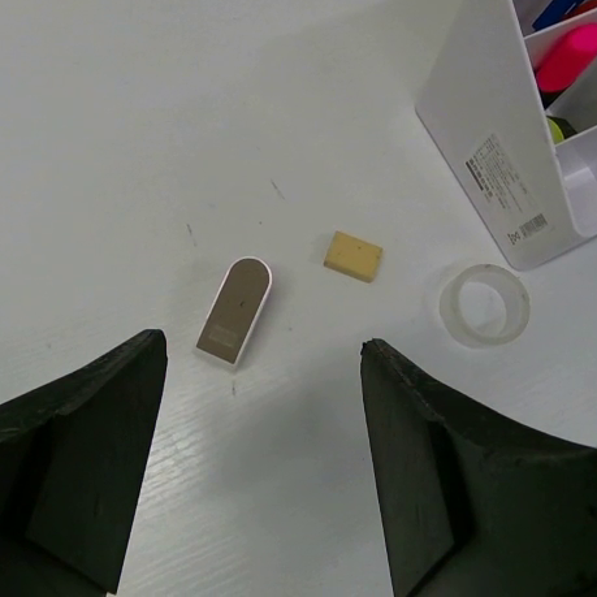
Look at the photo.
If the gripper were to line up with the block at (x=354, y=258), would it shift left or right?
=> right
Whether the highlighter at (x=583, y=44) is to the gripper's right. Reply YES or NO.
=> YES
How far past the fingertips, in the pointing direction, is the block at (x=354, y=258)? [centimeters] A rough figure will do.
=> around 14 cm
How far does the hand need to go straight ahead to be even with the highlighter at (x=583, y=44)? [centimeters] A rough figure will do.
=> around 18 cm
